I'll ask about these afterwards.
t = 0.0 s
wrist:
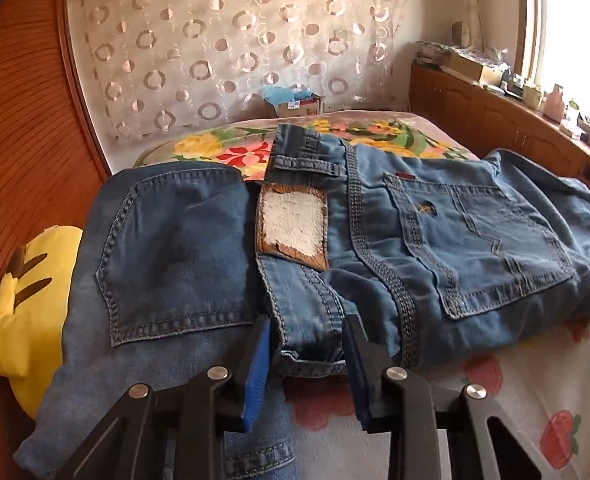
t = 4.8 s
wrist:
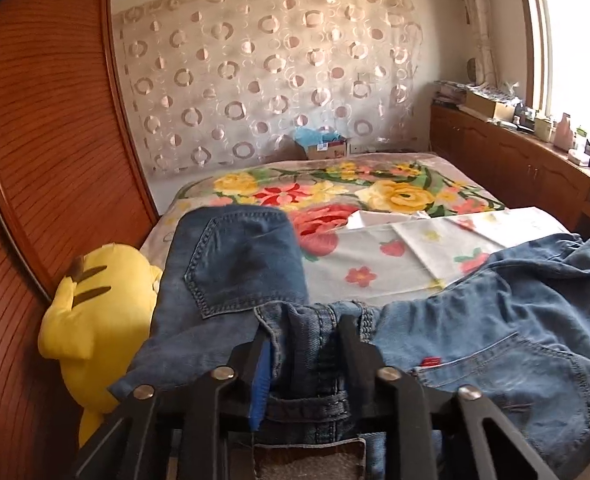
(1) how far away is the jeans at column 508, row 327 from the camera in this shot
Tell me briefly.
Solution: The depth is 7.0 inches.
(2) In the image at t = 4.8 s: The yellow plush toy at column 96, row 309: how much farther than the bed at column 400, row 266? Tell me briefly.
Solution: It's 2.5 inches farther away.
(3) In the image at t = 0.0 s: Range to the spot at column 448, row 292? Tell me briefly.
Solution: About 5.1 inches.
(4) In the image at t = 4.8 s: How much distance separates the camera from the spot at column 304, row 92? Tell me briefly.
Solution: Roughly 66.3 inches.
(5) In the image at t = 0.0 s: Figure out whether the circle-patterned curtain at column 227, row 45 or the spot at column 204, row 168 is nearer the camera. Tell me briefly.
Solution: Pretty sure it's the spot at column 204, row 168.
